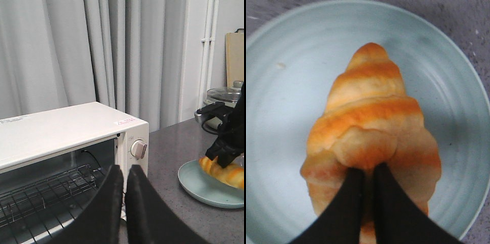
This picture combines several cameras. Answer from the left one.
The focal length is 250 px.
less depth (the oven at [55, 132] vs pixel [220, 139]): The oven at [55, 132].
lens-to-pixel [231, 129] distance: 51.4 cm.
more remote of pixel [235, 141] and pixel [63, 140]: Pixel [235, 141].
